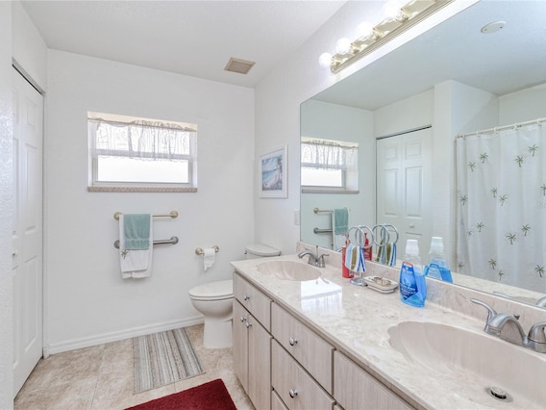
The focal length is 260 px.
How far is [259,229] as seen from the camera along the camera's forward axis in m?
2.65

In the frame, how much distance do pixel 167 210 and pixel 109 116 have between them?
91cm

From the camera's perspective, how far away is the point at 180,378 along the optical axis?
5.69 ft

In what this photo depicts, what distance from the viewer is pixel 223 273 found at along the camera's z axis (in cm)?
262

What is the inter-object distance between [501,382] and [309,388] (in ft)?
1.85

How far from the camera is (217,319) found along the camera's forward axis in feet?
6.88

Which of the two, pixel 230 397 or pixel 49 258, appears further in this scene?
pixel 49 258

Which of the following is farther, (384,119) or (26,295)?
(26,295)

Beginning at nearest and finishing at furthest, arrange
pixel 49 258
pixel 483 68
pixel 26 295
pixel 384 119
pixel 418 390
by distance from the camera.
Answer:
pixel 418 390
pixel 483 68
pixel 384 119
pixel 26 295
pixel 49 258

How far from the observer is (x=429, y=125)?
46.7 inches

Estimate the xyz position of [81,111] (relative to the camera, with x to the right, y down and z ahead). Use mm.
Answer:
(-1529, -746, 2054)

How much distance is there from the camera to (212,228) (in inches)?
101

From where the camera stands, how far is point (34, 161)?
5.75ft

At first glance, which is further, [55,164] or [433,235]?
[55,164]

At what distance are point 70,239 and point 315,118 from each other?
2.10 m

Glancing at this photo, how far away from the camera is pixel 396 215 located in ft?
4.41

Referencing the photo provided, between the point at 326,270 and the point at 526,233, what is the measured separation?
898 millimetres

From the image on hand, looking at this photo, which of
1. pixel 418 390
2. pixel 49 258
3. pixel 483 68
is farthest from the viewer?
pixel 49 258

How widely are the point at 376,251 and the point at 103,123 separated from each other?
2295mm

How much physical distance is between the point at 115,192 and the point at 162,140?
1.99 feet

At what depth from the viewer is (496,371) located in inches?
29.5

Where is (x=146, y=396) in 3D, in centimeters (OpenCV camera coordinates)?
(-77, 116, 158)

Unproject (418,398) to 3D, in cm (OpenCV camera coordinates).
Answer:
(31, 41, 57)
